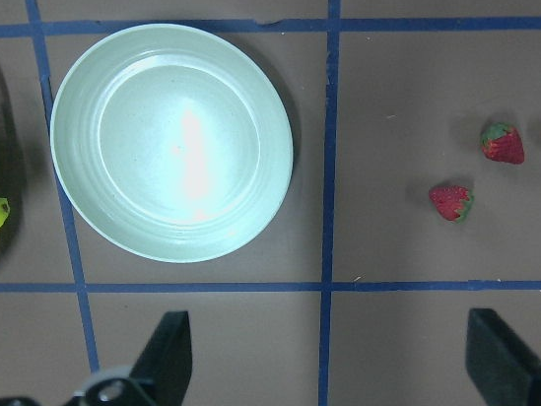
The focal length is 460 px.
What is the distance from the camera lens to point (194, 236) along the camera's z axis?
420mm

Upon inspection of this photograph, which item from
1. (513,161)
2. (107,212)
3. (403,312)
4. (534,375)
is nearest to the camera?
(534,375)

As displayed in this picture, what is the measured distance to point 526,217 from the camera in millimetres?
413

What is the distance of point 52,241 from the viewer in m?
0.442

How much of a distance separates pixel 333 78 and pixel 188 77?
0.119m

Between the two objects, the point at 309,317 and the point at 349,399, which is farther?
the point at 349,399

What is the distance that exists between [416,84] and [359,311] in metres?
0.223

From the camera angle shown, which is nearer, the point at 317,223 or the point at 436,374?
the point at 317,223

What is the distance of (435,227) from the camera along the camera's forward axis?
0.420m

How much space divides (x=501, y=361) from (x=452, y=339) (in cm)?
37.9

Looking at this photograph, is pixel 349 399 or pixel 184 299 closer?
pixel 184 299

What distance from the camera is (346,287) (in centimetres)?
44.5

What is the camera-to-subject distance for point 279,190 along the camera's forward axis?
39.3cm

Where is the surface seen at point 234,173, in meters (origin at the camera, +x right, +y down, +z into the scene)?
(-0.032, -0.025, 0.405)

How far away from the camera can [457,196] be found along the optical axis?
1.260 ft

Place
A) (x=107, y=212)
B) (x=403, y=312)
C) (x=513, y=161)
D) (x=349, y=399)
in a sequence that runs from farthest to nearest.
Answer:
(x=349, y=399) > (x=403, y=312) > (x=107, y=212) > (x=513, y=161)

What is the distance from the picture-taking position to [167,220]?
42.1cm

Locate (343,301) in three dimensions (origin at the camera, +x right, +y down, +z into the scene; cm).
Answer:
(7.2, 9.7, 45.0)

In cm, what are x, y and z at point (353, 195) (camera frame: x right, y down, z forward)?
(7.5, -0.7, 41.4)

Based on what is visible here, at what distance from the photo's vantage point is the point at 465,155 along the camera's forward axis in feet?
1.301

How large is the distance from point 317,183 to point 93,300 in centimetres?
24.9

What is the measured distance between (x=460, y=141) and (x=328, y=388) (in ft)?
0.942

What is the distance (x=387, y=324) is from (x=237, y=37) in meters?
0.304
